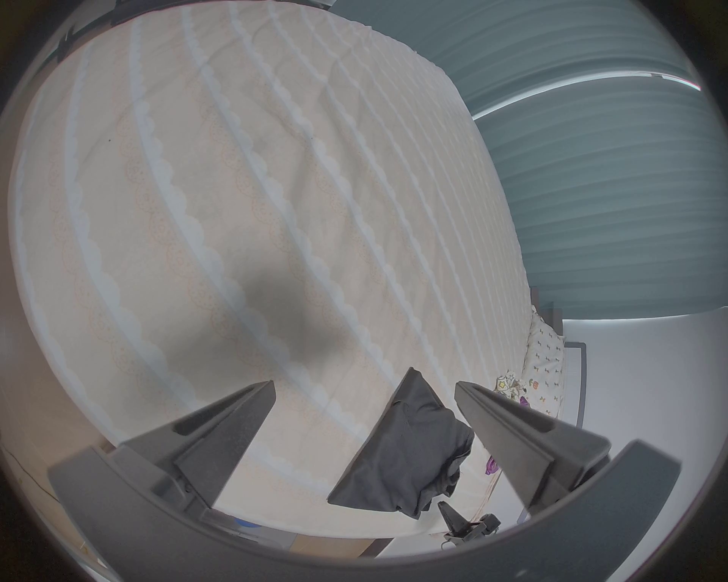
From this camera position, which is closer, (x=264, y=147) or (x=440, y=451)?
(x=264, y=147)

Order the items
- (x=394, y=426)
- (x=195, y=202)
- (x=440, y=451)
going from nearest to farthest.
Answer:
(x=195, y=202) → (x=394, y=426) → (x=440, y=451)

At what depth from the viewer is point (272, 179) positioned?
0.150m

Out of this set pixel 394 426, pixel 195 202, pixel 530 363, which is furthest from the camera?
pixel 530 363

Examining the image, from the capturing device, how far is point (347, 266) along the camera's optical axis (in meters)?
0.198

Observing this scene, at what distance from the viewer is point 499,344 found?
0.552 metres

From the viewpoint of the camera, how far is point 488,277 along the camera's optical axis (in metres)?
0.494

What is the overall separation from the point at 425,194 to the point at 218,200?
301 mm

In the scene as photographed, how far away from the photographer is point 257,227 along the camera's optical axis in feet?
0.470

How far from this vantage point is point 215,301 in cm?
12.2

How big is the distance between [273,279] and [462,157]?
61.6 centimetres

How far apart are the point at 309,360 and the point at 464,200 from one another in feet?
1.598

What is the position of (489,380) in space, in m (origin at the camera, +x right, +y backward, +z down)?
(0.370, -0.488, 0.262)

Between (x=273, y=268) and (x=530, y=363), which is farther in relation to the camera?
(x=530, y=363)

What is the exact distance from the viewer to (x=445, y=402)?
318 millimetres

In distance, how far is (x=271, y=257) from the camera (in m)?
0.151

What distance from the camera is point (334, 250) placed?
0.621 ft

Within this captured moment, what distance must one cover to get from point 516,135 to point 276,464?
1.697m

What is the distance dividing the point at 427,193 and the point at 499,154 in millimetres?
1275

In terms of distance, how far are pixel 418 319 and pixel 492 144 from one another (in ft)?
4.769

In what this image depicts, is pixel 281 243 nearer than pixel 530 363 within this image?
Yes

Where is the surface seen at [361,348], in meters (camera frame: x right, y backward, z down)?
(-0.002, -0.205, 0.061)

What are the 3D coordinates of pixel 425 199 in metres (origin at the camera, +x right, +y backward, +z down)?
(0.105, -0.304, -0.156)
